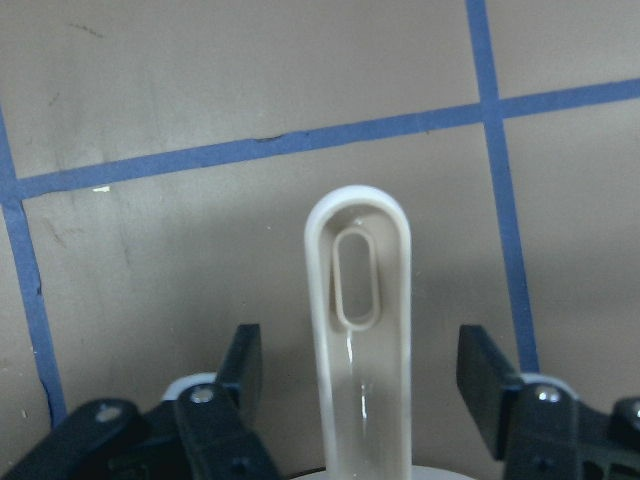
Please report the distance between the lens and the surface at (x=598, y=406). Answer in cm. Around 23.4 cm.
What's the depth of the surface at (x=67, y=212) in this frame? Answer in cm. I'd say 22.7 cm.
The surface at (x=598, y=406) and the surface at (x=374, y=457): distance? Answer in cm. Around 12.9 cm, point to point.
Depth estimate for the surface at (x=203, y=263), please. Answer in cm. It's 22.9 cm away.
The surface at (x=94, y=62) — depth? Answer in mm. It's about 229 mm away.
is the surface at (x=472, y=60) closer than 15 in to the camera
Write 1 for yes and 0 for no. 1
